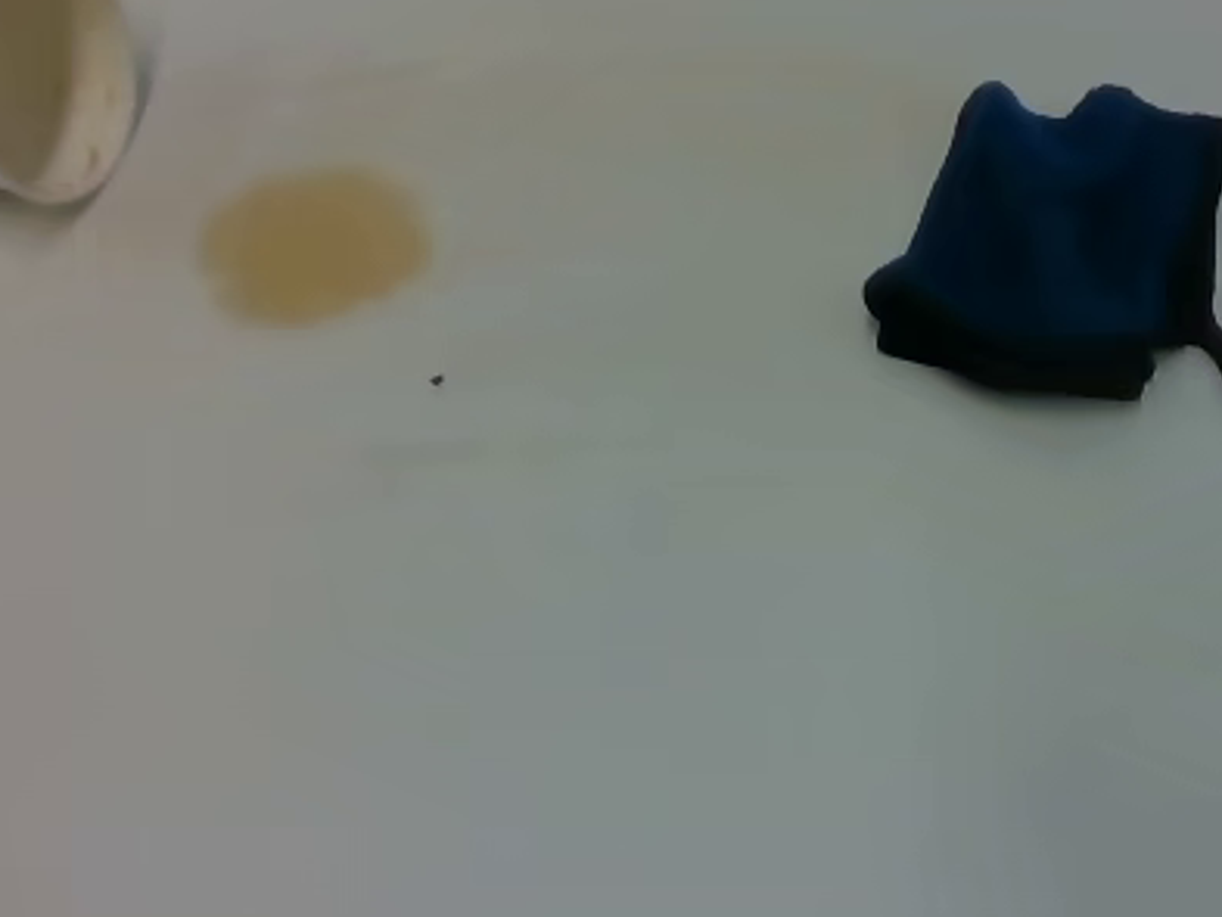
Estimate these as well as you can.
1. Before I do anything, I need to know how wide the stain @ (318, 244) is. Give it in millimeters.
About 70 millimeters.
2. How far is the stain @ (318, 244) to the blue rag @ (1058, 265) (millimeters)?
About 243 millimeters.
